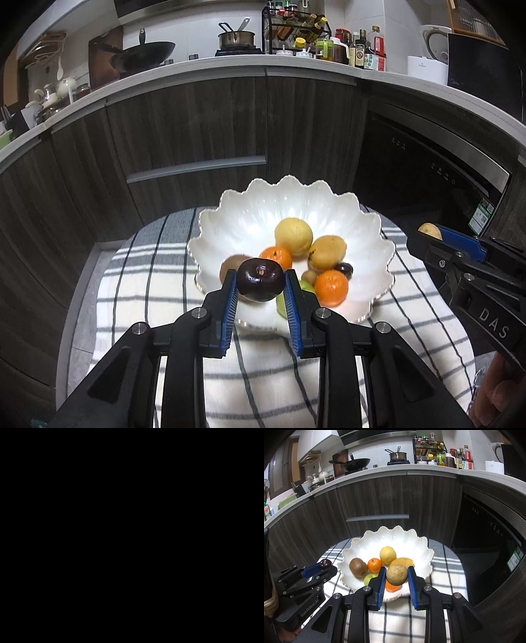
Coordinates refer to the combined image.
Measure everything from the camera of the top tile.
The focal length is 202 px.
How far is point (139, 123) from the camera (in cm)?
56.6
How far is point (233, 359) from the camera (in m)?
0.200
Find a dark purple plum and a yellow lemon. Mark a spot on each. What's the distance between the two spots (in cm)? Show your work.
Dark purple plum: pixel (260, 280), depth ≈ 10.7 cm
Yellow lemon: pixel (293, 237), depth ≈ 27.9 cm
Gap across the image ≈ 4.7 cm
Depth gap = 27.9 - 10.7 = 17.2 cm
Straight-line distance = √(gap across the image² + depth gap²) = √(4.7² + 17.2²) = 17.8 cm
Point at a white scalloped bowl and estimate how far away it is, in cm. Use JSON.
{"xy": [250, 211], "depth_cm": 35.4}
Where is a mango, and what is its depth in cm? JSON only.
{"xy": [328, 252], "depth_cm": 26.9}
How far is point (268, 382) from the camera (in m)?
0.178
